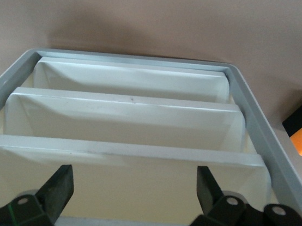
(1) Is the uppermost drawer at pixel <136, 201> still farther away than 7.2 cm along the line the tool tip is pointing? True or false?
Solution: False
